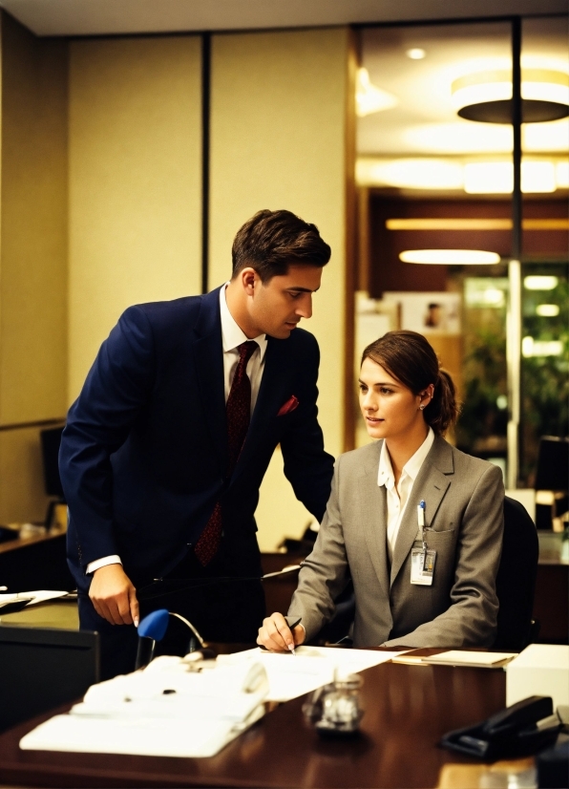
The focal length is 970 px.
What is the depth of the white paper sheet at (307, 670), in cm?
182.3
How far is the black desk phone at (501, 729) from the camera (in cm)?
137.5
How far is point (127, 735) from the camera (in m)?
1.376
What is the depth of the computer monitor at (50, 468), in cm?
502.3
